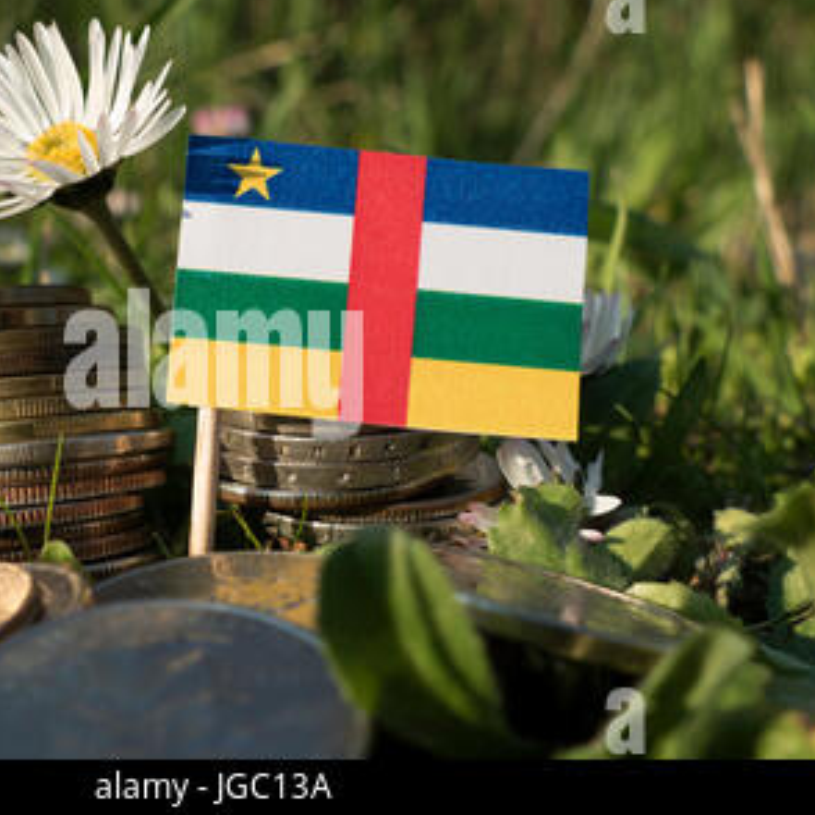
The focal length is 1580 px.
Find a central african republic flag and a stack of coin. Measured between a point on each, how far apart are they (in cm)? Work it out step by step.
Central african republic flag: pixel (378, 286), depth ≈ 13.1 cm
Stack of coin: pixel (6, 428), depth ≈ 13.0 cm
Gap in the image plane ≈ 3.3 cm
Depth gap = 13.1 - 13.0 = 0.1 cm
Distance = √(gap in the image plane² + depth gap²) = √(3.3² + 0.1²) = 3.3 cm
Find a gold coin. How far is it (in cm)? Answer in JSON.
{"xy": [31, 453], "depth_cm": 12.9}
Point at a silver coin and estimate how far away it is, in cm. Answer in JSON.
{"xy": [151, 691], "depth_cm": 10.2}
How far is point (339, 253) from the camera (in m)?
0.132
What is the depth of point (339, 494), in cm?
13.3
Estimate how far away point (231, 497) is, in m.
0.136
